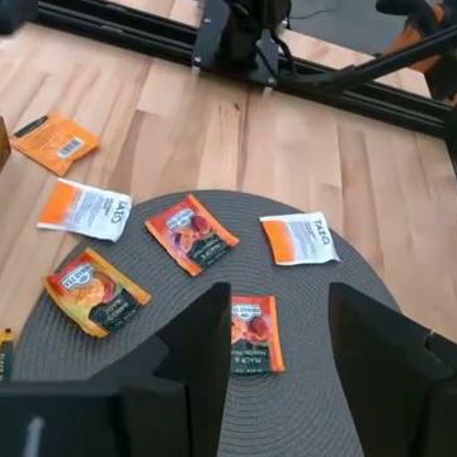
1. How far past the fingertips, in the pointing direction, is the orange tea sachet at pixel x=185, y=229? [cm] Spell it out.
thirty-one centimetres
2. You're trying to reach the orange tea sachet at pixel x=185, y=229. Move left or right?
left
